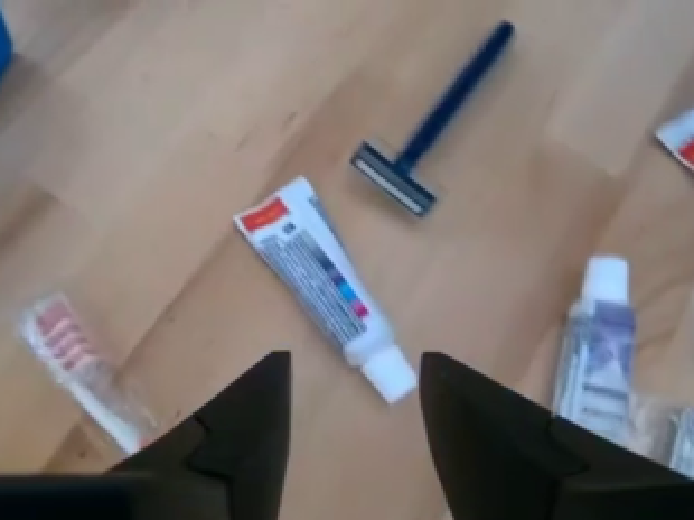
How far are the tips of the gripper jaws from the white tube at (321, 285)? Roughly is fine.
10 centimeters

